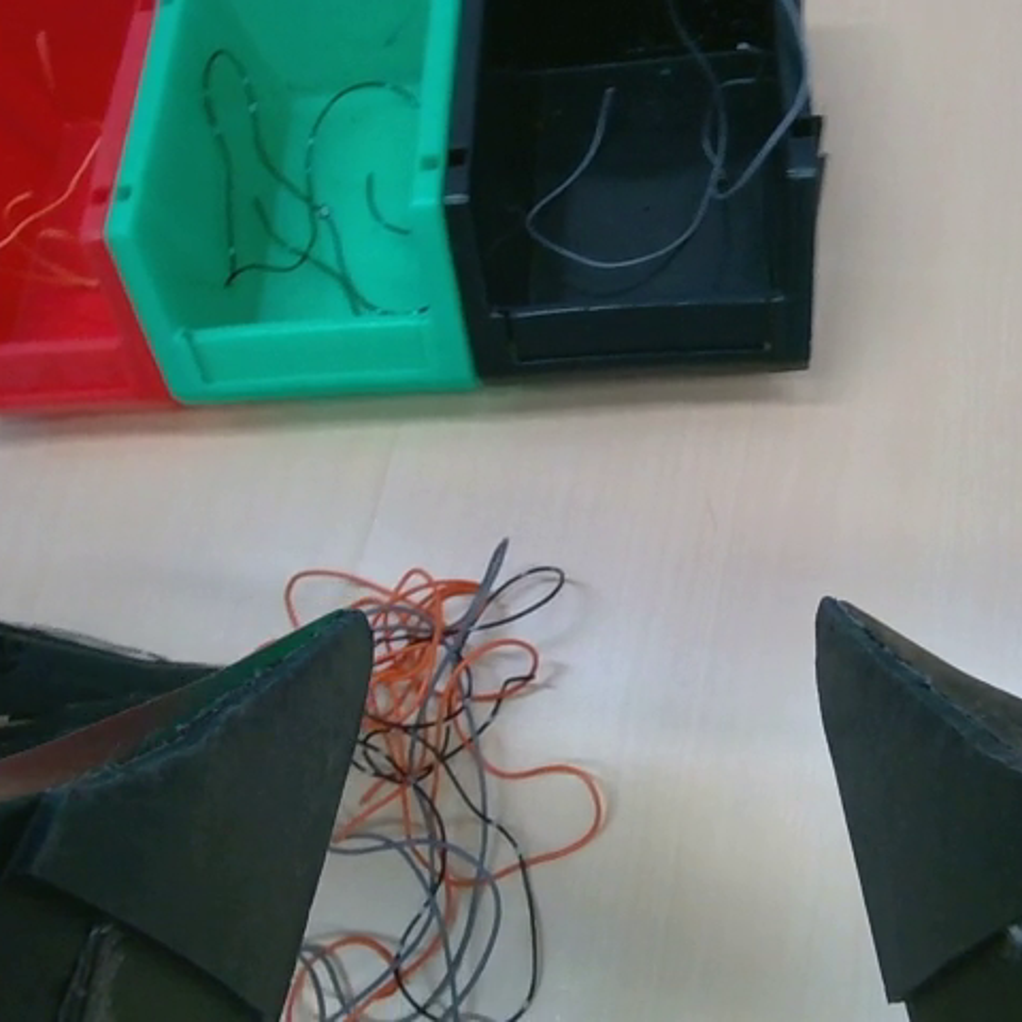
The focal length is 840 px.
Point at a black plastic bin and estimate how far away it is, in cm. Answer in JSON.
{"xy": [588, 107], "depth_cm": 36.8}
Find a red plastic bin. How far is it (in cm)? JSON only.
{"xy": [30, 150], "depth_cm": 38.7}
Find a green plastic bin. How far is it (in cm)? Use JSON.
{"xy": [282, 243], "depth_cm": 36.9}
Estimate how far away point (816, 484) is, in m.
0.307
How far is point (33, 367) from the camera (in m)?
0.323
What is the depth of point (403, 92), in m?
0.383
